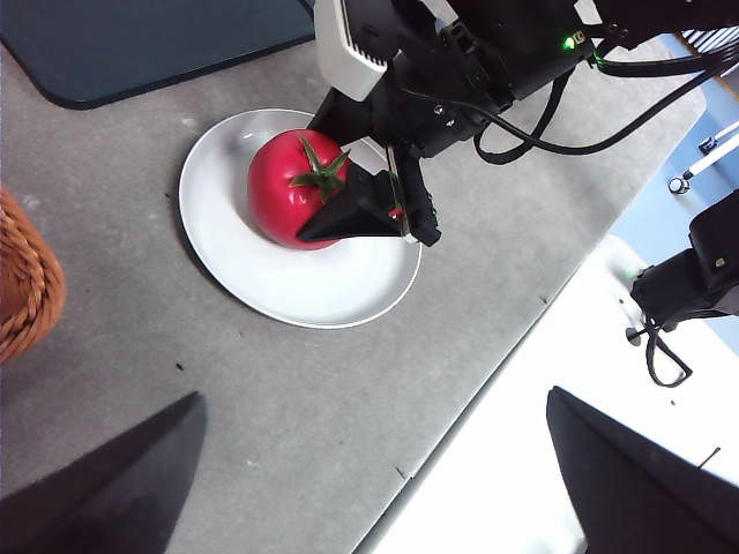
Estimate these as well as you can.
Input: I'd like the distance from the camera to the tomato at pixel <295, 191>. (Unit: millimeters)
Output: 350 mm.
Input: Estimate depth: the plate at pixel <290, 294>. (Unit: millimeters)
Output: 374 mm.
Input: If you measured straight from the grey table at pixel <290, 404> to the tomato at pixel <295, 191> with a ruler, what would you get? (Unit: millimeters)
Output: 141 mm.
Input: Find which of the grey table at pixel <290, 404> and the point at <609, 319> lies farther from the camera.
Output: The point at <609, 319>.
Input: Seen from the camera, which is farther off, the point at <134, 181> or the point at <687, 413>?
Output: The point at <687, 413>.
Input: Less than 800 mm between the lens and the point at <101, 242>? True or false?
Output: True.
